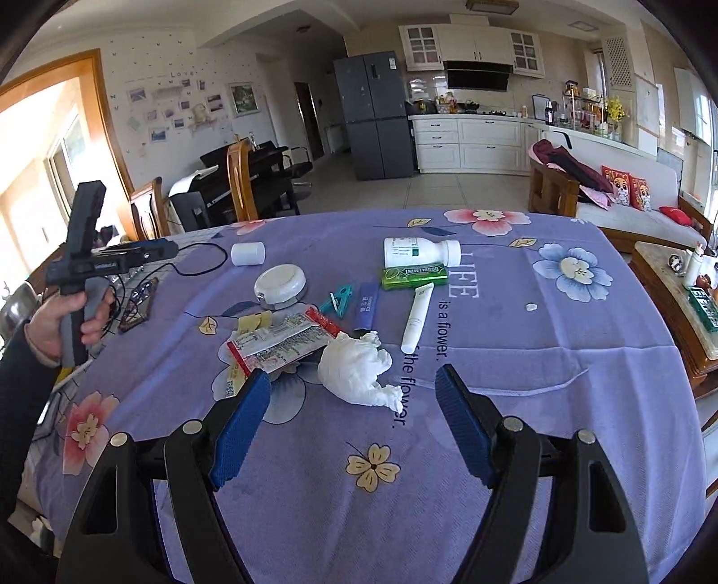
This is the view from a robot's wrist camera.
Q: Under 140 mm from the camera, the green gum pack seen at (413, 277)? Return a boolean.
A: False
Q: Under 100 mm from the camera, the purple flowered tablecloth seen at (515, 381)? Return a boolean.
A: False
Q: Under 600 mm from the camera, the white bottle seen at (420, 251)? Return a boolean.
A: True
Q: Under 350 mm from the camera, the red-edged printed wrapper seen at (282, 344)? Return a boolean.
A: True
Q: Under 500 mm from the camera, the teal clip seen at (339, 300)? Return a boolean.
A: True
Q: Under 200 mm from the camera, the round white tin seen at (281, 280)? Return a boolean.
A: False
